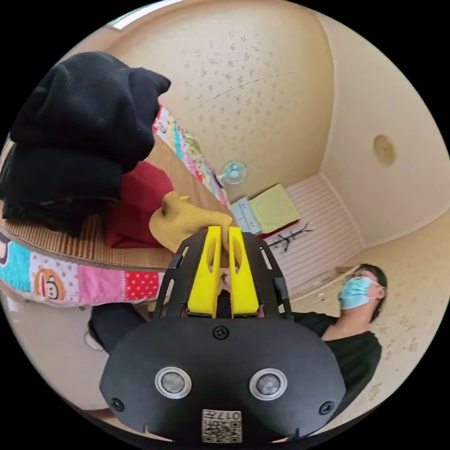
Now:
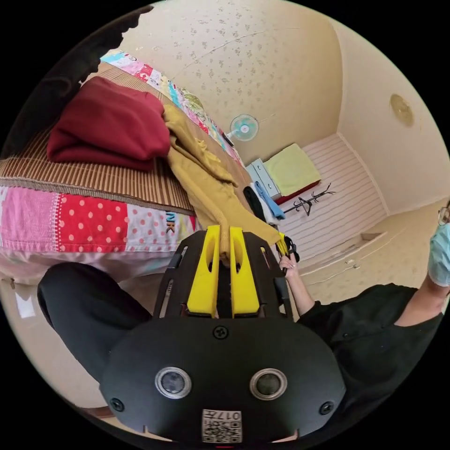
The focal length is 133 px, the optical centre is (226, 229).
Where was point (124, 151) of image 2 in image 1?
[156, 245]
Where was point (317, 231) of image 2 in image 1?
[294, 265]
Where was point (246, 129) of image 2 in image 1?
[235, 173]
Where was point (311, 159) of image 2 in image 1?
[293, 199]
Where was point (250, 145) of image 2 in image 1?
[237, 187]
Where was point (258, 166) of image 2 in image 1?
[243, 204]
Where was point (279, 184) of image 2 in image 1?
[261, 222]
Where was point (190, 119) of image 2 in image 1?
[187, 168]
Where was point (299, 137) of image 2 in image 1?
[283, 178]
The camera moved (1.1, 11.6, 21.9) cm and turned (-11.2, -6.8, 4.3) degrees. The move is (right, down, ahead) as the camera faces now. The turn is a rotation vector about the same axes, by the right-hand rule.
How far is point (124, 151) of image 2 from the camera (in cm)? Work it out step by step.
Match in image 1: (156, 245)
Lens distortion: too large to triangulate
Depth: about 15.7 cm
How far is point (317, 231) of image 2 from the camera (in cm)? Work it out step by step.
Match in image 1: (294, 265)
Lens distortion: too large to triangulate
Depth: about 227.0 cm
